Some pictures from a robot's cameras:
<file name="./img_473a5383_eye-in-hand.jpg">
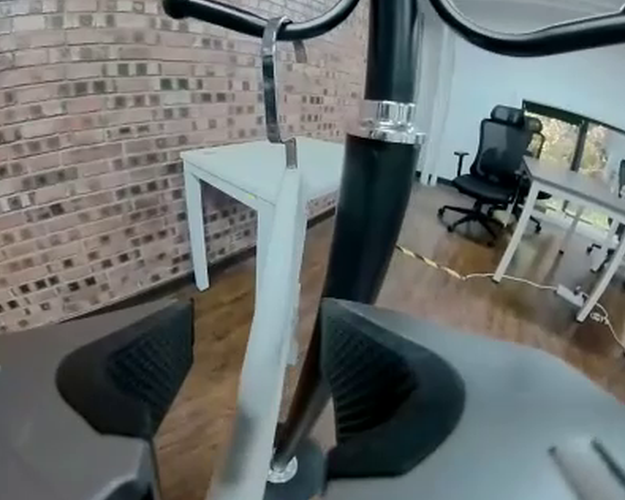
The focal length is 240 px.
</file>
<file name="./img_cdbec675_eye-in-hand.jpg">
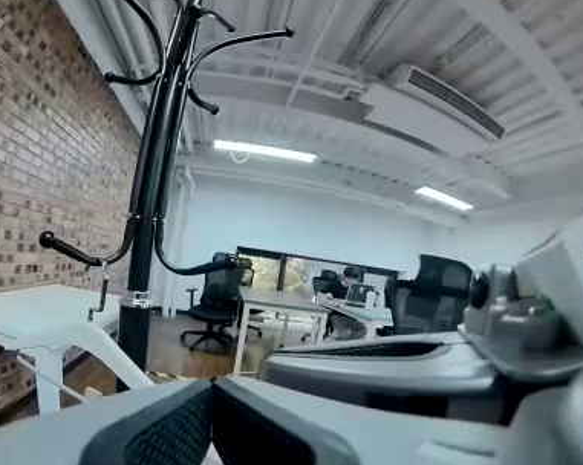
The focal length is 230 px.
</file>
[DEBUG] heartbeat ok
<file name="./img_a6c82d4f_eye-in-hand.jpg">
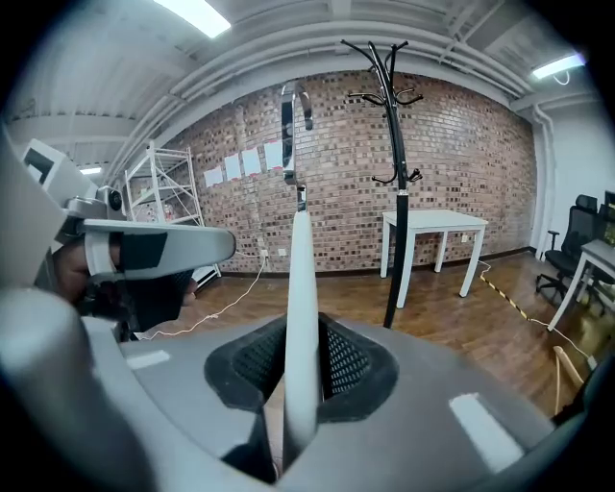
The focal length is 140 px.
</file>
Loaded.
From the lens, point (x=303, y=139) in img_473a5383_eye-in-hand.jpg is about 128 cm away.
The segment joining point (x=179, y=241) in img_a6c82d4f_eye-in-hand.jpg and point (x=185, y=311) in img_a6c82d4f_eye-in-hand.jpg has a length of 196 cm.
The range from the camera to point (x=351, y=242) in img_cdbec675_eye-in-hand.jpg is 446 cm.
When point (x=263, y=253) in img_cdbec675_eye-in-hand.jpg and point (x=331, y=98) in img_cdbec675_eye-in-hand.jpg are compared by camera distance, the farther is point (x=263, y=253) in img_cdbec675_eye-in-hand.jpg.
